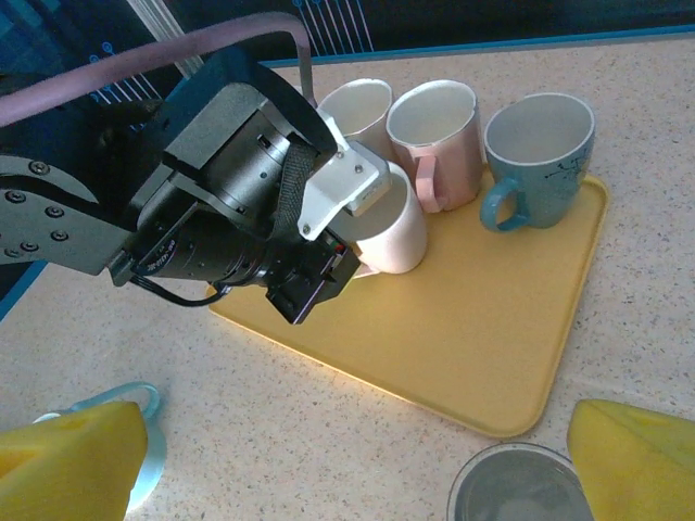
Measure how far the pink mug at pixel (x=432, y=122) is from the gripper's fingertips. [centimetres] Roughly is fine. Say it as you would aloud.
Thirty-five centimetres.
Please say if the yellow tray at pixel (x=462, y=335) is on the left or right of the tool.
Right.
For a straight-on approach to the light blue mug at pixel (x=539, y=140), what lateral and vertical repositioning does the gripper need first? [centimetres] Roughly is fine. Say it as you would aloud.
Right by sixteen centimetres, up by one centimetre.
